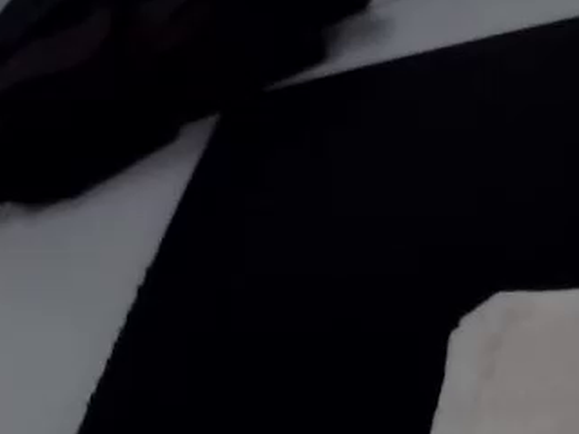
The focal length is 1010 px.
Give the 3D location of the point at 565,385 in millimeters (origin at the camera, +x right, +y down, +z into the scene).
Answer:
(119, 74, 418)

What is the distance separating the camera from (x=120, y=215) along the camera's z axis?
79.8 centimetres

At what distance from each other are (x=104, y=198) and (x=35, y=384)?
26.6cm

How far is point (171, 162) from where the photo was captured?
2.846ft

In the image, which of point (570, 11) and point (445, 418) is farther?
point (570, 11)

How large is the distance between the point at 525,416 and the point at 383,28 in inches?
27.50

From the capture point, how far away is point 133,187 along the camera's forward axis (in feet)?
2.766

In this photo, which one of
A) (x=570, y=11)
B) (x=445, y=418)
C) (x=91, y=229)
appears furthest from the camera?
(x=570, y=11)

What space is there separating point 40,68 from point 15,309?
221 millimetres

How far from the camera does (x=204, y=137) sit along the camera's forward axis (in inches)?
35.33

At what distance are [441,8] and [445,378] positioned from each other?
26.90 inches

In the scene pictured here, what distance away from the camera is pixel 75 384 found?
589 mm

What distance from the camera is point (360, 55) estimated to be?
986 millimetres

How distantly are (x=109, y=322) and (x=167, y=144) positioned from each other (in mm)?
298

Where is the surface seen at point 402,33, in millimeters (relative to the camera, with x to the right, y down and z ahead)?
(114, -188, 1012)

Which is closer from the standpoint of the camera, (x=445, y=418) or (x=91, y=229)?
(x=445, y=418)

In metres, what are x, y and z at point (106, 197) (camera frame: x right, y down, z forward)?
(-0.157, -0.017, 0.842)

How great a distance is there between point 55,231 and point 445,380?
45.6 centimetres

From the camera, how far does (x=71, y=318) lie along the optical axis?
66.4cm

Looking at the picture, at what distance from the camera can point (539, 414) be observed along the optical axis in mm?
408

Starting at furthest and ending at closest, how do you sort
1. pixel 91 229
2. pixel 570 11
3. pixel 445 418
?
pixel 570 11 > pixel 91 229 > pixel 445 418

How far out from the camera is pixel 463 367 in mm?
454
